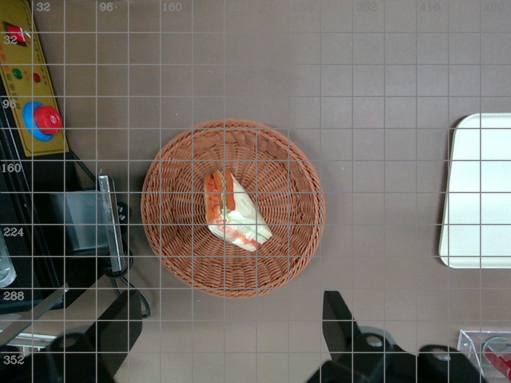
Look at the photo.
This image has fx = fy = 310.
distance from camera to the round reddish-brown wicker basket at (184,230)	546 millimetres.
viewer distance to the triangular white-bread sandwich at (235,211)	410 millimetres.
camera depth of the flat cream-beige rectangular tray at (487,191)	522 millimetres.
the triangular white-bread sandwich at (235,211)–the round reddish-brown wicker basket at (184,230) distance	175 millimetres.
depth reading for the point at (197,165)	518 millimetres.
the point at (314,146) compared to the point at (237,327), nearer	The point at (314,146).
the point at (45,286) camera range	436 millimetres.
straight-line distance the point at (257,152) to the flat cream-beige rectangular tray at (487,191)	394 millimetres.
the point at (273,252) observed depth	543 millimetres.
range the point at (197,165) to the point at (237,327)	322 millimetres.
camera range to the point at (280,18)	477 millimetres.
